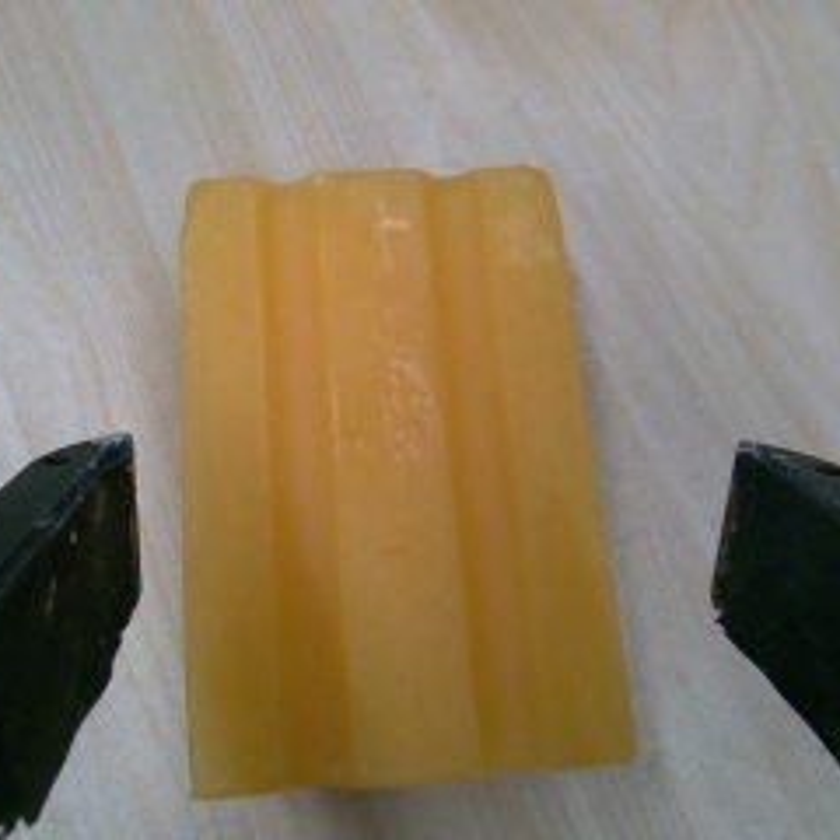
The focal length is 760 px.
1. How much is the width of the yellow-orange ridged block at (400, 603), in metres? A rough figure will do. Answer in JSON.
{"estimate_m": 0.07}
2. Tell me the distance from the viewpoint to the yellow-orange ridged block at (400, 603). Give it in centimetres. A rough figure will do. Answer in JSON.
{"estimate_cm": 13}
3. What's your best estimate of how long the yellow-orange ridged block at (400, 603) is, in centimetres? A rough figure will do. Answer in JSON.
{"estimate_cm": 11}
